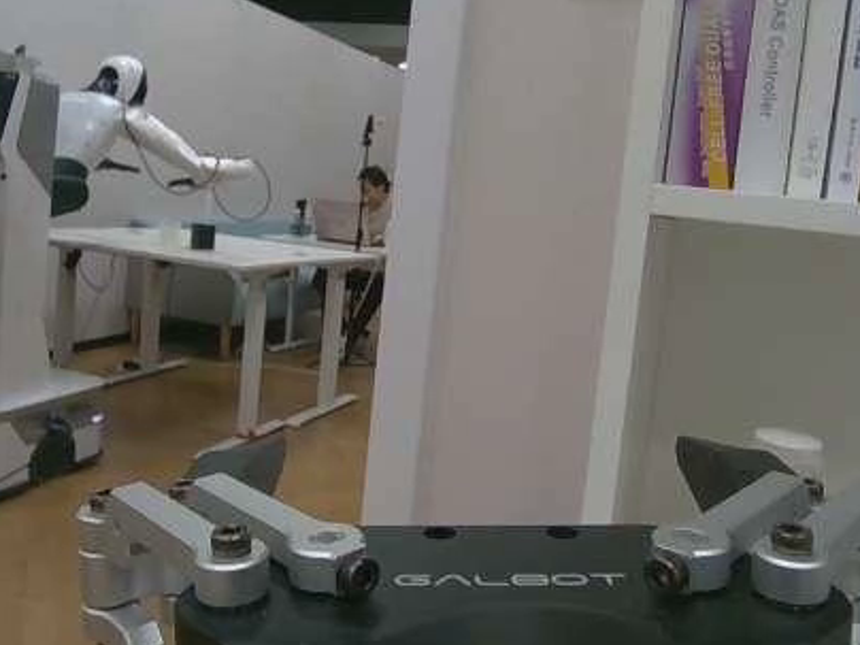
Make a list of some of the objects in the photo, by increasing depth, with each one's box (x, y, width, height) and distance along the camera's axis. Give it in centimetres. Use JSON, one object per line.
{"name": "white table", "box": [49, 228, 326, 211], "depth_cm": 319.3}
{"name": "black cup", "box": [189, 224, 28, 25], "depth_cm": 329.7}
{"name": "laptop", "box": [313, 198, 45, 47], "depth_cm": 474.3}

